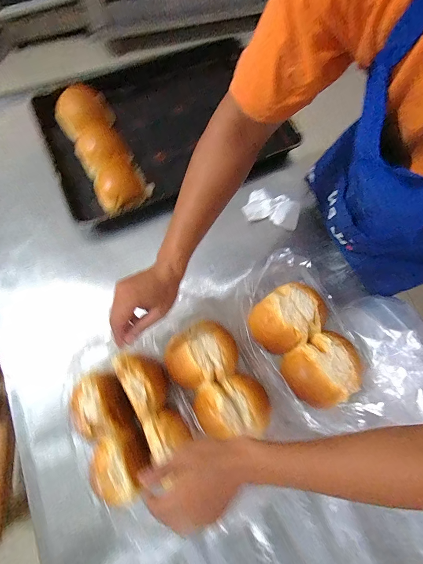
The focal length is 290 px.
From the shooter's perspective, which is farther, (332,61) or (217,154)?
(217,154)

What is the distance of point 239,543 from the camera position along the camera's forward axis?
1.695ft

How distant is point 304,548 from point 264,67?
72.9 cm

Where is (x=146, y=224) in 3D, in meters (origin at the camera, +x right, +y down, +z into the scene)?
(-0.161, -0.141, 0.723)

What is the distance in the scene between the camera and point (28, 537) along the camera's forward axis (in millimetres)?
1111

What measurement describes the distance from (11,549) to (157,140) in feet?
4.947

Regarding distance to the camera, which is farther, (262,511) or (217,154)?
(262,511)

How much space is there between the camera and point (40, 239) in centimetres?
66.8

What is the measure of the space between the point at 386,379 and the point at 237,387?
0.282 metres

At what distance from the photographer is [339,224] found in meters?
0.554

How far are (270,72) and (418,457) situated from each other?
449 mm

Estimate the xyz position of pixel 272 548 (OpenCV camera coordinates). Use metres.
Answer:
(0.106, 0.466, 0.510)

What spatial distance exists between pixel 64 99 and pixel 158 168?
26.7cm

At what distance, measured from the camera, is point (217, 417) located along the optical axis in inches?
18.94

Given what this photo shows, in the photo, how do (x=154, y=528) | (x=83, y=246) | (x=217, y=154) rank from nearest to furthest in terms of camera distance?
(x=217, y=154)
(x=154, y=528)
(x=83, y=246)

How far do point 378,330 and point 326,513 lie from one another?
1.118ft

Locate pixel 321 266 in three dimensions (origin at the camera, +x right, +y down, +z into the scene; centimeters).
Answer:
(26.1, -3.7, 69.0)

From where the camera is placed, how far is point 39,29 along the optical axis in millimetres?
1704

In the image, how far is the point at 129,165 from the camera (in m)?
0.708

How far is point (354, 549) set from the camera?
0.491 meters

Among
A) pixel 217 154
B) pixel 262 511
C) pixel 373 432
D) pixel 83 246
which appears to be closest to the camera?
pixel 373 432

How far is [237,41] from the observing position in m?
0.810

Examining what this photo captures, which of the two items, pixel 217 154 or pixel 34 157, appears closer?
pixel 217 154
